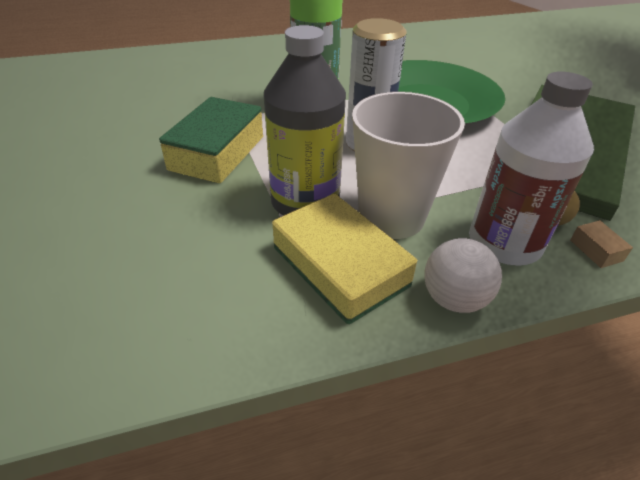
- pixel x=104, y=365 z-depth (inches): 12.8
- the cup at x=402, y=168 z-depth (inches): 14.1
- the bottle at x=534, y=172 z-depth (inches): 13.4
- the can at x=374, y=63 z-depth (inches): 17.8
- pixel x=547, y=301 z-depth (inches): 14.7
